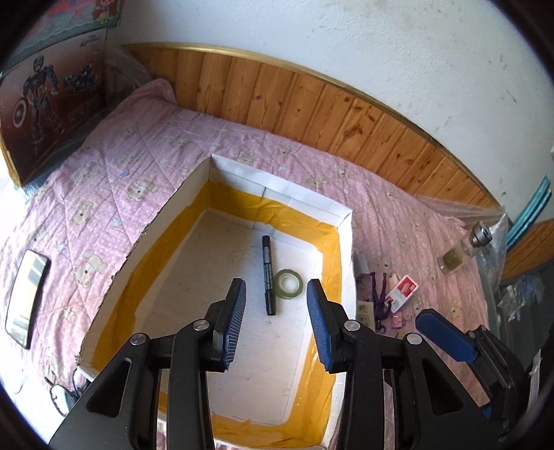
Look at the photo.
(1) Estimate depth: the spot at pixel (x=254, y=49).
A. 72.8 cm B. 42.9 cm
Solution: B. 42.9 cm
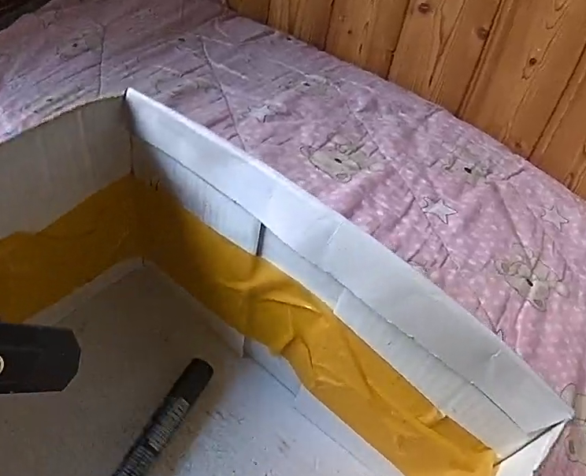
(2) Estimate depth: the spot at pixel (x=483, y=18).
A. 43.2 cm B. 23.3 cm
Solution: A. 43.2 cm
